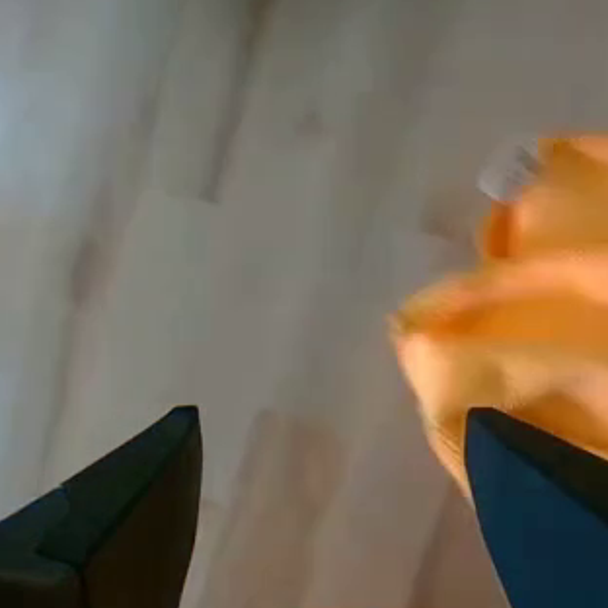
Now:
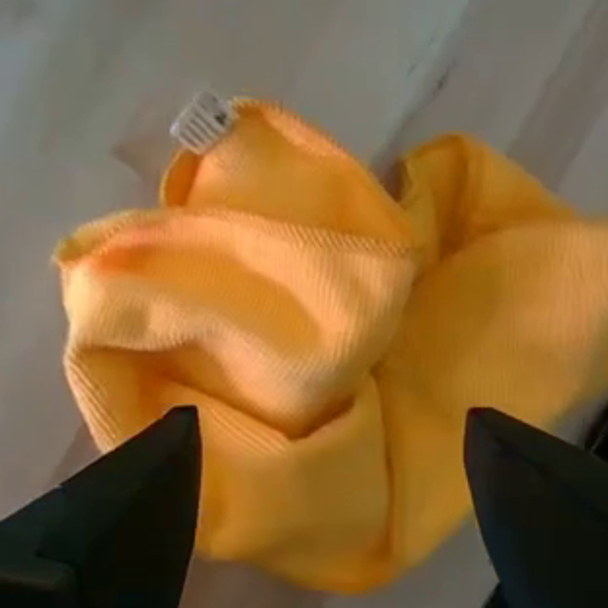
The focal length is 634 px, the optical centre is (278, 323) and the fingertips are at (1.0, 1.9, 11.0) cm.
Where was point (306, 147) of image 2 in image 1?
out of view
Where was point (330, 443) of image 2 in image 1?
out of view
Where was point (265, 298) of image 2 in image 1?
out of view
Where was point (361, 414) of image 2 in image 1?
out of view
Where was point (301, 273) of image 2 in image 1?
out of view
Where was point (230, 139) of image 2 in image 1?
[542, 179]
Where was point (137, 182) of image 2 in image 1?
[450, 247]
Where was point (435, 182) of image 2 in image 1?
out of view
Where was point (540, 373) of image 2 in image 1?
out of view
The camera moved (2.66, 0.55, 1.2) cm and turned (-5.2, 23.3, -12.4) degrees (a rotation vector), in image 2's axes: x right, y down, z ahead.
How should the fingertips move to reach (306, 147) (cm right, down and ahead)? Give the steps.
In image 1: out of view, so can't triangulate
Depth: about 22.4 cm
Right of the camera = (x - centre x) * depth / focal length = (306 - 278) * 22.4 / 634 = 1.0 cm
Down from the camera = (y - centre y) * depth / focal length = (147 - 323) * 22.4 / 634 = -6.2 cm
From the fingertips = (right, down, depth) - fingertips = (1.0, -6.2, 22.4) - (1.0, 1.9, 11.0) = (0.0, -8.1, 11.4) cm
Is that point where the fingertips would close? no
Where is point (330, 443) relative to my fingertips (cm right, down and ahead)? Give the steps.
In image 1: out of view, so can't triangulate
Depth: about 21.3 cm
Right of the camera = (x - centre x) * depth / focal length = (330 - 278) * 21.3 / 634 = 1.7 cm
Down from the camera = (y - centre y) * depth / focal length = (443 - 323) * 21.3 / 634 = 4.0 cm
From the fingertips = (right, down, depth) - fingertips = (1.7, 4.0, 21.3) - (1.0, 1.9, 11.0) = (0.7, 2.1, 10.3) cm
Is that point where the fingertips would close? no
